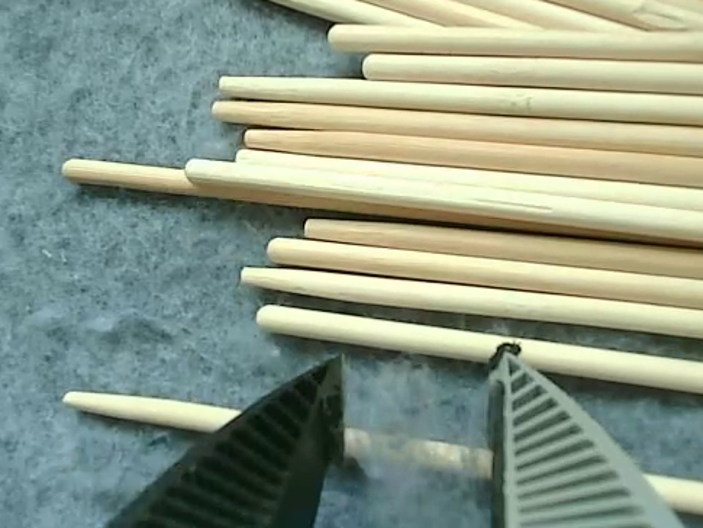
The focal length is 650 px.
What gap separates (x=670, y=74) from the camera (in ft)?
0.404

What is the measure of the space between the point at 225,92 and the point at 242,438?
0.085 metres

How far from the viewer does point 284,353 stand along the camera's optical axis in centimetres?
14.3

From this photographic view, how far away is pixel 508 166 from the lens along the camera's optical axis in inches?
5.18

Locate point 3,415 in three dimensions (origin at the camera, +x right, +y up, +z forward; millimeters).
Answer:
(-82, -36, 156)

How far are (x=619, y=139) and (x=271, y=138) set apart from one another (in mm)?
72

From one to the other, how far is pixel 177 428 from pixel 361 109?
0.266 feet

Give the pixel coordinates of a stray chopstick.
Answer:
[158,412]

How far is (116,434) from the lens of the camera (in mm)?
149

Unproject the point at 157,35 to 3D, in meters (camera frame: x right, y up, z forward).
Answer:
(-0.047, 0.055, 0.159)

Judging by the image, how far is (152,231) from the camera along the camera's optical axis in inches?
6.03

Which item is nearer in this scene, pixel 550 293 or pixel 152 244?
pixel 550 293

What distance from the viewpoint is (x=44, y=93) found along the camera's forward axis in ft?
0.538

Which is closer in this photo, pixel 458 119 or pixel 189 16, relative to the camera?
pixel 458 119

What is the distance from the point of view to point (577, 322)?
0.128 m

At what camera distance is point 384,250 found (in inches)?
5.40

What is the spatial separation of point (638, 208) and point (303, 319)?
0.070m
